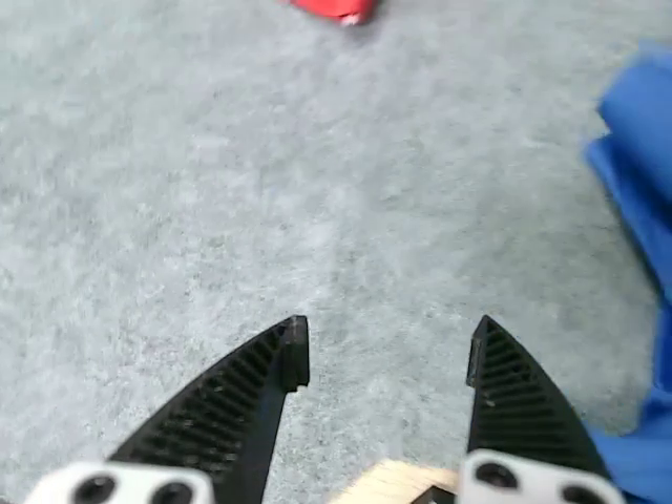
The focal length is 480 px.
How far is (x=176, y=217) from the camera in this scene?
24.3cm

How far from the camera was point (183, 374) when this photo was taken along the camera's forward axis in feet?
0.799

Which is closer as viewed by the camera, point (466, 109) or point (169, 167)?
point (466, 109)

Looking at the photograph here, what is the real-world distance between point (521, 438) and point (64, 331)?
0.801 feet

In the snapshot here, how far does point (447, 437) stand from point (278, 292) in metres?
0.103

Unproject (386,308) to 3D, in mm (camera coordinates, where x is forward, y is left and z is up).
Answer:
(224, -29, -28)

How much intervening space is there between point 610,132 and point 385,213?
9.9cm

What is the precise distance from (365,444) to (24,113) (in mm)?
247

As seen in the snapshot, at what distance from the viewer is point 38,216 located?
0.844ft

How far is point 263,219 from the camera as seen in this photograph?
23.4cm

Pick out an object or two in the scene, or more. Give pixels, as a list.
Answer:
- blue shirt [639,168]

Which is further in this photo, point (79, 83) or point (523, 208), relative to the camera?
point (79, 83)

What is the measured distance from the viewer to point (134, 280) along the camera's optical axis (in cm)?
24.8

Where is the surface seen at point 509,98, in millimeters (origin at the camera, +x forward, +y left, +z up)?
(212, -82, 66)

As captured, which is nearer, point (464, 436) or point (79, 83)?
point (464, 436)

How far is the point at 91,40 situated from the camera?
0.819 feet

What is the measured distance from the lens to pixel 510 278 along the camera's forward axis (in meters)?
0.213

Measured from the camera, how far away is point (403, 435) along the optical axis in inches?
8.80
